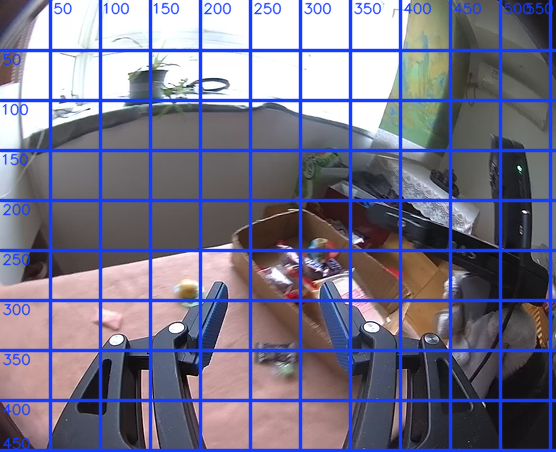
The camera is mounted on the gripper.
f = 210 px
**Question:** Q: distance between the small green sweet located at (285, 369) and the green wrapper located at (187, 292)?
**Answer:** 6.5 inches

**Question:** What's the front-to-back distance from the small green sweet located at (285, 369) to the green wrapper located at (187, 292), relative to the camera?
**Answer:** 2.0 inches

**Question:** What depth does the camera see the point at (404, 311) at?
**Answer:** 10.2 inches

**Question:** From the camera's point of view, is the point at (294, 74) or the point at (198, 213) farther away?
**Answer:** The point at (294, 74)

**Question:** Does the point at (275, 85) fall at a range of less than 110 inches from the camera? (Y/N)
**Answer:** Y

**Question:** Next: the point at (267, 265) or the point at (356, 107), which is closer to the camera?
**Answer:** The point at (267, 265)

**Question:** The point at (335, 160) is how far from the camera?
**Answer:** 34.0 inches

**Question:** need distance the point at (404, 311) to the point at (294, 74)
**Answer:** 67.4 inches

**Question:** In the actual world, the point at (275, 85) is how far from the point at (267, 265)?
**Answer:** 59.6 inches

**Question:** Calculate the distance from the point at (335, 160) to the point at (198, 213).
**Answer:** 24.1 inches

